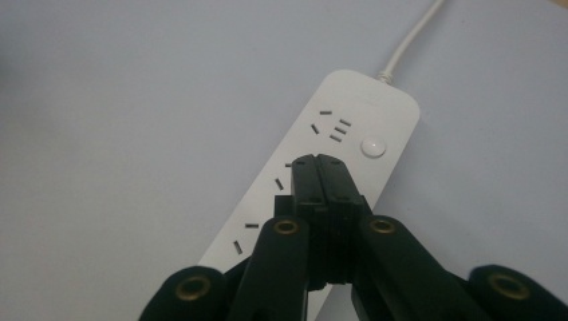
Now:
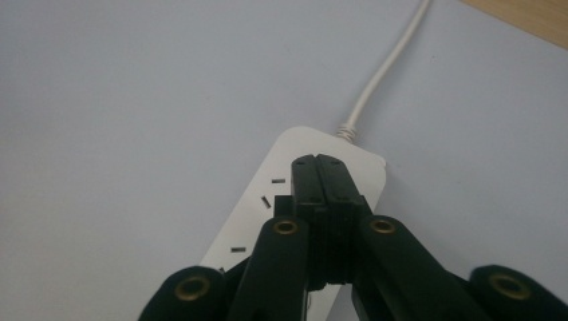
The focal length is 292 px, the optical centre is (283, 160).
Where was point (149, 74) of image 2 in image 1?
[198, 28]
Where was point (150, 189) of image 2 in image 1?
[202, 126]
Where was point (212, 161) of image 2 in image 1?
[258, 104]
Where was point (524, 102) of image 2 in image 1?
[545, 65]
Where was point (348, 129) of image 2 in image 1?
[386, 75]
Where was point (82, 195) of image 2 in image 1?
[141, 129]
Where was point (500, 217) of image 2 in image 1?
[515, 161]
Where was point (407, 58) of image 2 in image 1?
[438, 23]
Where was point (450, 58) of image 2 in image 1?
[478, 24]
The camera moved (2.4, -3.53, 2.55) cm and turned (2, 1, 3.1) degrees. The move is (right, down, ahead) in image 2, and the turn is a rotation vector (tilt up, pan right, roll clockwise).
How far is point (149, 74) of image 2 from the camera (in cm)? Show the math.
Same point in image 1: (198, 28)
Lens distortion: small
Corrected for the turn = (198, 28) rotated by (-2, -1, -3.1) degrees = (187, 44)
Parallax in x = 187 - 149 = 38 px
Pixels from centre = 187 - 283 = -96 px
Depth = (focal length · move right - pixels from centre · move ahead) / parallax = (292 · 2.4 - (-96) · 2.55) / 38 = (700.8 - (-244.8)) / 38 = 945.6 / 38 = 24.9 cm
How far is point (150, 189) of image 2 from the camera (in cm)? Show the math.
Same point in image 1: (202, 126)
Lens distortion: small
Corrected for the turn = (202, 126) rotated by (-2, -1, -3.1) degrees = (195, 141)
Parallax in y = 141 - 189 = -48 px
Pixels from centre = 141 - 160 = -19 px
Depth = (focal length · move down - pixels from centre · move ahead) / parallax = (292 · (-3.53) - (-19) · 2.55) / (-48) = (-1030.76 - (-48.45)) / (-48) = -982.31 / (-48) = 20.5 cm
